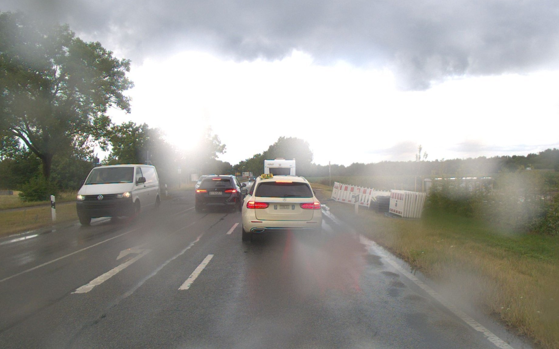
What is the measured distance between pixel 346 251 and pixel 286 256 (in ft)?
4.09

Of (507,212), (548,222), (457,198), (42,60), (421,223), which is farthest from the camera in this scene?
(42,60)

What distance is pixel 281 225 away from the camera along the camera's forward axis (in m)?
10.3

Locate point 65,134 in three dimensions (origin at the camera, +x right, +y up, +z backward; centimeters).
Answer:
(-1511, 270, -3482)

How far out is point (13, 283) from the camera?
23.4ft

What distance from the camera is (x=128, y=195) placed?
1672 centimetres

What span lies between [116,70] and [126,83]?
119 cm

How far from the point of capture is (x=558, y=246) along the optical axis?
11561mm

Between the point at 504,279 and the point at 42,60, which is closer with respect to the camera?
the point at 504,279

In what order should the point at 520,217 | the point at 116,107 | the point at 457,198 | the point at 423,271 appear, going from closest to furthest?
the point at 423,271
the point at 520,217
the point at 457,198
the point at 116,107

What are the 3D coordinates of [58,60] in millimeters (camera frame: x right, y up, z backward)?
(-15320, 7531, -34105)

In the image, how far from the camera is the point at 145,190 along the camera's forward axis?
17838 mm

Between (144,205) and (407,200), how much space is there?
10.5m

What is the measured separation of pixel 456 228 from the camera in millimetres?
16489

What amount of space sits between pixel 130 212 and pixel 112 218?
59cm

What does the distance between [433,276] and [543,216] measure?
7962 millimetres

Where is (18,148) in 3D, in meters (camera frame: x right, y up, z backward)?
(-15.88, 1.52, -29.98)

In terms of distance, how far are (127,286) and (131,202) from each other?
10.4 m

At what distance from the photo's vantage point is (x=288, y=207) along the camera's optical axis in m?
10.5

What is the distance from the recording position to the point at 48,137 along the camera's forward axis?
119ft

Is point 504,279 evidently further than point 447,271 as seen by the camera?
No

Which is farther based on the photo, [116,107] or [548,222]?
[116,107]

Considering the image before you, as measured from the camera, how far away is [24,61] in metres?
31.2
